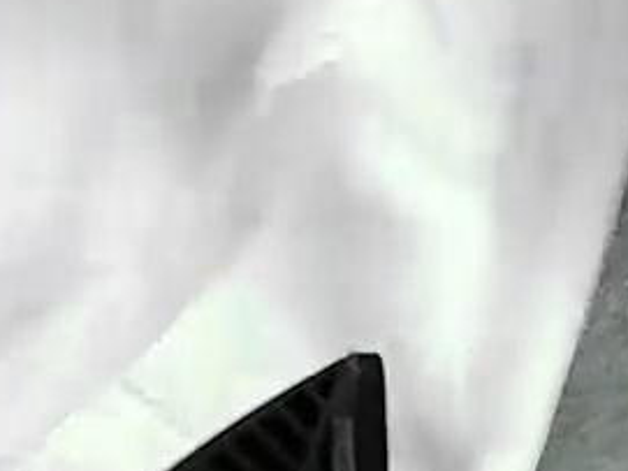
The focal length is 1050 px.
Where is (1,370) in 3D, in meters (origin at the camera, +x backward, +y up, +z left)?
(-0.202, -0.025, 0.057)

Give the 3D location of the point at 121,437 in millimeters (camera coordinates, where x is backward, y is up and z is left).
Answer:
(-211, -39, 37)

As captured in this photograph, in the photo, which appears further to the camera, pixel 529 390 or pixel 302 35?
pixel 529 390

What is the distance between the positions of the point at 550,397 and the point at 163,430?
0.254ft

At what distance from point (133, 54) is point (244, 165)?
27 mm

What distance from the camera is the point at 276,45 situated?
17.8 cm

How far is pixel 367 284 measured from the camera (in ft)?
0.66

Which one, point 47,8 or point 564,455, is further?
point 564,455

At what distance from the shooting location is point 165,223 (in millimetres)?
192

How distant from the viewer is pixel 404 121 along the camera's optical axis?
0.611 ft

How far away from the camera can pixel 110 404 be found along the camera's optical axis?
20.7 centimetres

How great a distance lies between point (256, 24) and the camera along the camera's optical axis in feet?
0.58

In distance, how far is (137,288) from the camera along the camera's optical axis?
0.647 ft

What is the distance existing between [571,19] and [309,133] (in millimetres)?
50

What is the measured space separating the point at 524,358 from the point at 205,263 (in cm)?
6.6

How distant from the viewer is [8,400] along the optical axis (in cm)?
20.5

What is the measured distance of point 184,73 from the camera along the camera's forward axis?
18.0cm

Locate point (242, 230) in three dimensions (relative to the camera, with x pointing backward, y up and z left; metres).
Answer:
(-0.193, 0.001, 0.013)

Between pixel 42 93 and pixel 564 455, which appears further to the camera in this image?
pixel 564 455
